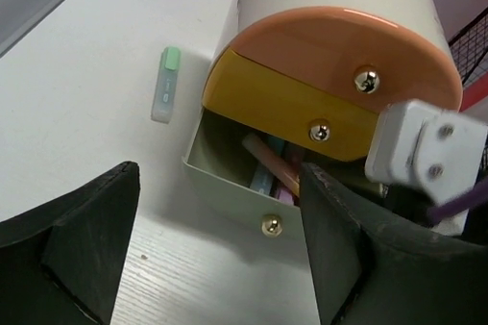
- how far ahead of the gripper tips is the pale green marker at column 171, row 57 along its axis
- ~314 mm
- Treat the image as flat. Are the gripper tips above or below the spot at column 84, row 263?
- Above
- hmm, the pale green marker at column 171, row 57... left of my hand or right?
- Left
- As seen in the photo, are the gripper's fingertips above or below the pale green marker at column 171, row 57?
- Below
